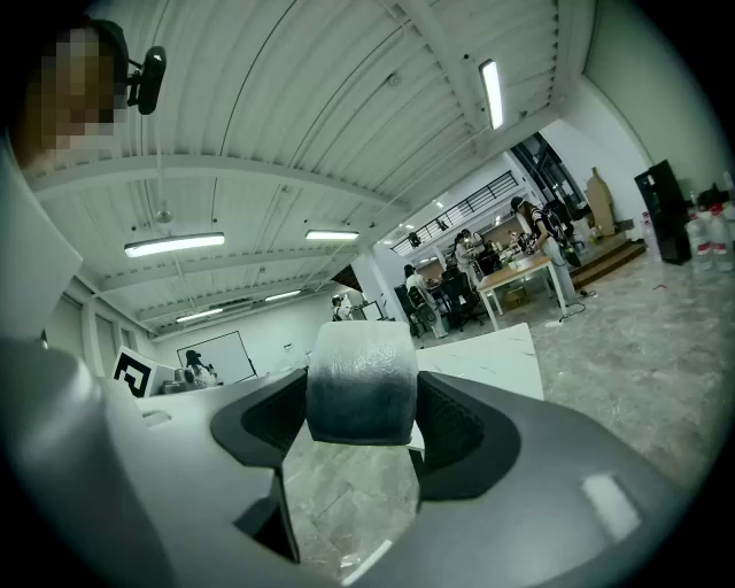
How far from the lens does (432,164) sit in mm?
2572

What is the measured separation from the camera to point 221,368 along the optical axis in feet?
8.369

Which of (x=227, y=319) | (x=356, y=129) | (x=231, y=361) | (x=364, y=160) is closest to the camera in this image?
(x=356, y=129)

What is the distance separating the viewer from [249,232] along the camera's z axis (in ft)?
7.674

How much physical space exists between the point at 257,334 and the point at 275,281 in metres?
1.765

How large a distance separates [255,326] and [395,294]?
4391 mm

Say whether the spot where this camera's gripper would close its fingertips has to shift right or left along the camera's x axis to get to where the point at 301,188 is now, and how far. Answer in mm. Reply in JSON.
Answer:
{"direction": "left", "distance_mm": 838}

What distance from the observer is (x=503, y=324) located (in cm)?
224.6

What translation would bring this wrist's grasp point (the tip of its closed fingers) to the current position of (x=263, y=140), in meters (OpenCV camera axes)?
(-0.940, -1.441, 1.077)

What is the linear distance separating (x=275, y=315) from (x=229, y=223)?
3.992 meters

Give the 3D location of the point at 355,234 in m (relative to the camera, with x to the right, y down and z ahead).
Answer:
(-0.197, -1.097, 3.396)

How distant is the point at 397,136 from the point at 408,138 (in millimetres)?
187

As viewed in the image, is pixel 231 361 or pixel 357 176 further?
pixel 231 361

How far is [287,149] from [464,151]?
2926 millimetres

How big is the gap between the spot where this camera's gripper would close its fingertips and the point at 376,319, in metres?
3.810

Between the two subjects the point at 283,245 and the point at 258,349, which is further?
the point at 258,349

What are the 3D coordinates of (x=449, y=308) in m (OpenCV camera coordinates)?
(1.701, 0.383, 3.294)

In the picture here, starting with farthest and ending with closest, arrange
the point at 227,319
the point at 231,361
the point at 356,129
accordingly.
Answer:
the point at 227,319 > the point at 231,361 > the point at 356,129

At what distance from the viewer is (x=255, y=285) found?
440.0 cm

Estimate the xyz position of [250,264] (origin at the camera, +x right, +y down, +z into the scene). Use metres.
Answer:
(-2.125, -0.460, 2.882)

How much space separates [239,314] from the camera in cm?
468.1

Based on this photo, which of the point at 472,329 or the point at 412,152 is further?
the point at 472,329

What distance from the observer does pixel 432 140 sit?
6.479 feet

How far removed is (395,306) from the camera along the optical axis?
444.8cm

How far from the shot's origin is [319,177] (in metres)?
1.926

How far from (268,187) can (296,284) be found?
11.903 ft

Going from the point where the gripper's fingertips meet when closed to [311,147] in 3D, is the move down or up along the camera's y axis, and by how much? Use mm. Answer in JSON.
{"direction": "up", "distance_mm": 1576}
